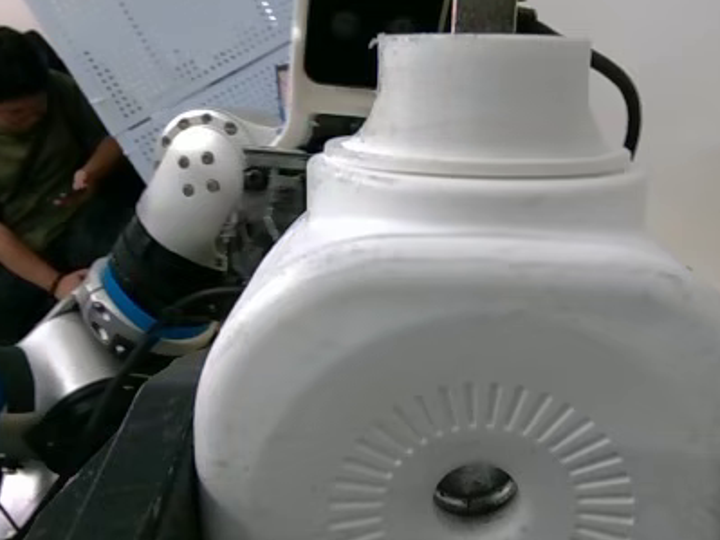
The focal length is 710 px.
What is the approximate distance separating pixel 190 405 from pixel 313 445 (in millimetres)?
18

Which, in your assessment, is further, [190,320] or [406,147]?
[190,320]

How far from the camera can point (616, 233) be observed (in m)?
0.068

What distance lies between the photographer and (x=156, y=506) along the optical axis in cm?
6.3

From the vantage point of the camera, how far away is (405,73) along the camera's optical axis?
71 mm

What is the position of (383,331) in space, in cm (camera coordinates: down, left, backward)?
(0.6, -0.2, -6.4)

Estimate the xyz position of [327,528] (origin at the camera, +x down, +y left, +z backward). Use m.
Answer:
(0.026, 0.003, -0.069)

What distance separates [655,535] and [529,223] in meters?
0.034

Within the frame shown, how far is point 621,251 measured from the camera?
64 mm

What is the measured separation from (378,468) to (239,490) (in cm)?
1.4

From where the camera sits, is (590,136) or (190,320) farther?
(190,320)

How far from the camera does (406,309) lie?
0.063m

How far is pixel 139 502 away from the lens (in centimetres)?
6.3

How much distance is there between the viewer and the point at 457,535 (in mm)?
71

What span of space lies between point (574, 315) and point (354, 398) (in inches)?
0.85

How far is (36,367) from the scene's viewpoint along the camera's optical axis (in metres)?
0.356

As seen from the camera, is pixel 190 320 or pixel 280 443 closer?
pixel 280 443

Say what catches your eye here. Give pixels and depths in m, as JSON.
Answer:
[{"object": "heater", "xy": [486, 443], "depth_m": 0.068}]
